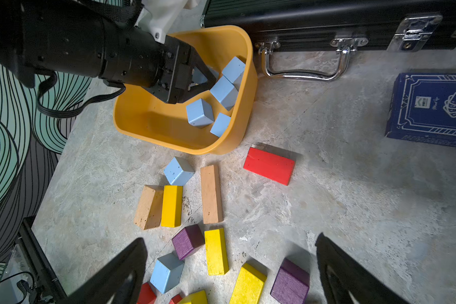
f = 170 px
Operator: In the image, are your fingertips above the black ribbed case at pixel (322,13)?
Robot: No
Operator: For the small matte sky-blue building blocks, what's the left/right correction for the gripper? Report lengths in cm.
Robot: 0.5 left
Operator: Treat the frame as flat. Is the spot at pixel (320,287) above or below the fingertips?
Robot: Below
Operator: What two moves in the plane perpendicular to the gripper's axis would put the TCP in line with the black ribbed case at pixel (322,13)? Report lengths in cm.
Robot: 9.9 right / 12.6 up
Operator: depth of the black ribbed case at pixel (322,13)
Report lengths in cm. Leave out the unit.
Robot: 18.2
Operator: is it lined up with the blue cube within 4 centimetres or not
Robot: No
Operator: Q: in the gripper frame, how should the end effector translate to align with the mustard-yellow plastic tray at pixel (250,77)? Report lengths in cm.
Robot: 2.8 right / 6.7 up
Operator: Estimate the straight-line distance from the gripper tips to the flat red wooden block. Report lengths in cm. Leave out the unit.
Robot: 13.6
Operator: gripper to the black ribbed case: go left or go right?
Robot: right
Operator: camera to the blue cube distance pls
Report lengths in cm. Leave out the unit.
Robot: 25.6
